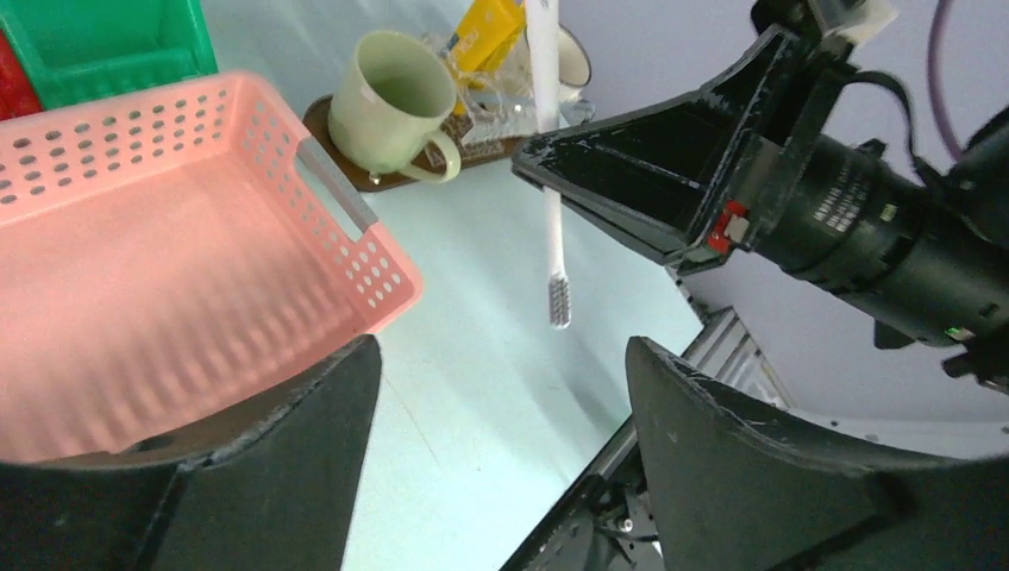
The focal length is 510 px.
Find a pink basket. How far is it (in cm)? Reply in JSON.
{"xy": [190, 282], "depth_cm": 36.9}
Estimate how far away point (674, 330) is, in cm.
66.4
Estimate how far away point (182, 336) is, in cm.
35.2
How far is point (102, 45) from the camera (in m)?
0.400
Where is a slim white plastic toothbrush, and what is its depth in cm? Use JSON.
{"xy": [544, 23], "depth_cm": 21.4}
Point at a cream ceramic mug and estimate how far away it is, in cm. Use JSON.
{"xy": [414, 98], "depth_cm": 46.0}
